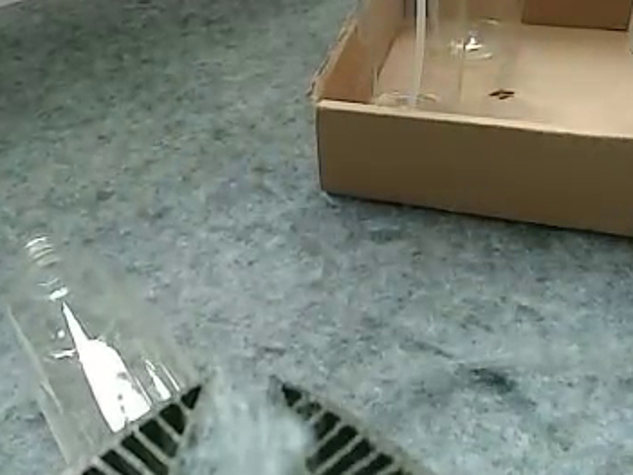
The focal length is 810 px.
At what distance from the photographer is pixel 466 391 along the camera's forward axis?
246 millimetres

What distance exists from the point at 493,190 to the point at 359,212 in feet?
0.161

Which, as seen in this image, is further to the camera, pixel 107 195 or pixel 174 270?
pixel 107 195

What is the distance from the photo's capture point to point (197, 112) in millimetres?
363

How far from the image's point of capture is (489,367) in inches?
9.94

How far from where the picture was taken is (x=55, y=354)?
10.23 inches

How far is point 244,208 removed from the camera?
0.312 metres

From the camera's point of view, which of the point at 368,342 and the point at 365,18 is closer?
the point at 368,342

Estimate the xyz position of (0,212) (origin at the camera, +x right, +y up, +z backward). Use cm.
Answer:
(-12.5, 1.0, -31.5)

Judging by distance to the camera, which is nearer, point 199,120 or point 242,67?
point 199,120

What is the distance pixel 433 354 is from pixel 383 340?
1.6 centimetres

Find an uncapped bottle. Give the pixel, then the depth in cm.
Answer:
(83,358), 25.8 cm

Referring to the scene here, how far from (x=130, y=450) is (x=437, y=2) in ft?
0.779

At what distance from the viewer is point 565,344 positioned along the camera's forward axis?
0.259 metres

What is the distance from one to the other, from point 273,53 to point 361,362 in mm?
195

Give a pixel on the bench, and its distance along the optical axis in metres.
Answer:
(615, 421), 0.237 metres

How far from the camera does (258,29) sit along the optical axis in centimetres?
41.5

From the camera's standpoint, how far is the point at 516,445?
0.760 ft

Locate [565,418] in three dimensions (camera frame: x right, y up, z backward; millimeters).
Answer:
(71, -52, -239)
